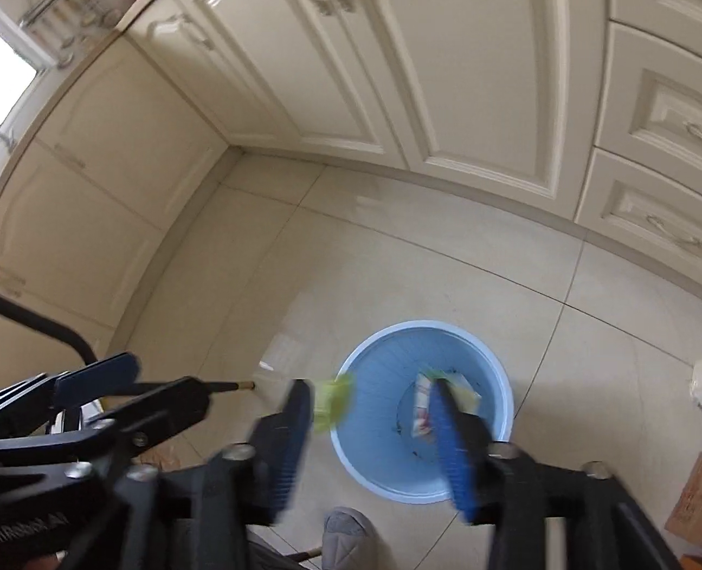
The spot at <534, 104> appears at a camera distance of 0.37 m.
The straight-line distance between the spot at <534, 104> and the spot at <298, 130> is 0.61 m.
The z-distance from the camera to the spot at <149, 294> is 1.05 m.
